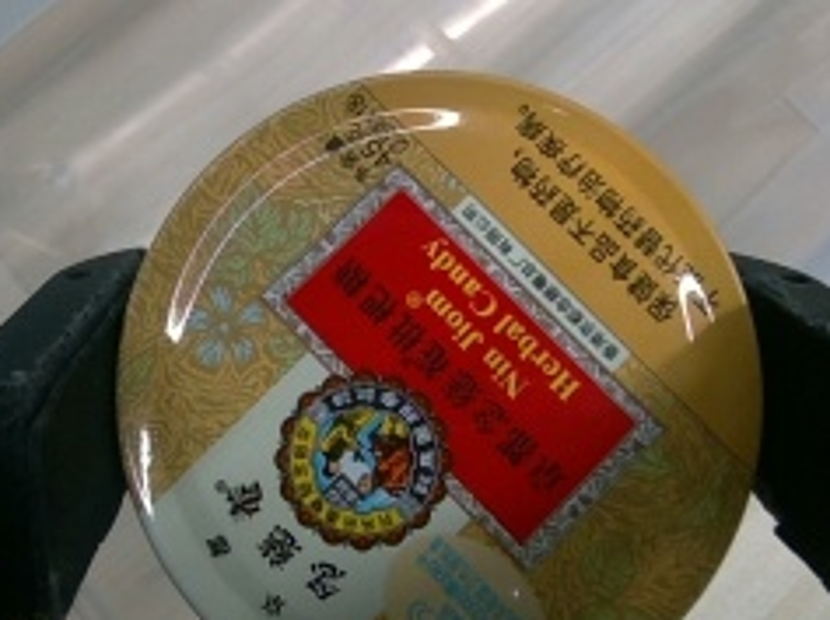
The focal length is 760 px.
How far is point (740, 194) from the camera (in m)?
0.232
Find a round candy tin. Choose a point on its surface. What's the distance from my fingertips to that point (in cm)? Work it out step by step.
Where the fingertips would meet: pixel (422, 299), depth ≈ 11.4 cm
Round candy tin: pixel (443, 362), depth ≈ 7.8 cm
Ahead = object depth - fingertip depth = 7.8 - 11.4 = -3.6 cm
Right of the fingertips ≈ -0.1 cm
Down from the fingertips ≈ 0.4 cm
Distance = √(ahead² + right² + down²) = √((-3.6)² + (-0.1)² + 0.4²) = 3.6 cm
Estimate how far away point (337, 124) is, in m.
0.080
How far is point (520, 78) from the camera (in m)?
0.239
